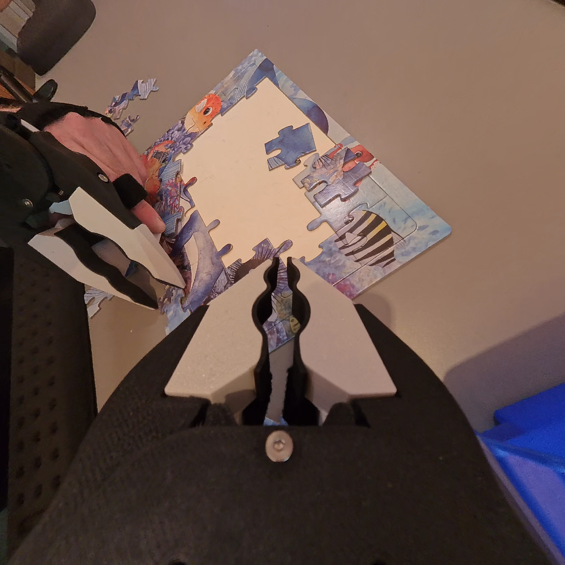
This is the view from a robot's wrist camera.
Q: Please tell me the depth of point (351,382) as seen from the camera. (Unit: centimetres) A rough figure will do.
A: In camera coordinates, point (351,382) has a depth of 7 centimetres.
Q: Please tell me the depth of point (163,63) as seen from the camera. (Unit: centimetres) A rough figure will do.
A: In camera coordinates, point (163,63) has a depth of 34 centimetres.
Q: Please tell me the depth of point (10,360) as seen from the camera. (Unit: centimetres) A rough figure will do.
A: In camera coordinates, point (10,360) has a depth of 28 centimetres.
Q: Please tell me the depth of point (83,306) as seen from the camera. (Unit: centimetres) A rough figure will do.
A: In camera coordinates, point (83,306) has a depth of 27 centimetres.
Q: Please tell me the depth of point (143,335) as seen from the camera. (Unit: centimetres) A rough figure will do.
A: In camera coordinates, point (143,335) has a depth of 23 centimetres.
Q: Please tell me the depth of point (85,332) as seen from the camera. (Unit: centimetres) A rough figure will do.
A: In camera coordinates, point (85,332) has a depth of 26 centimetres.
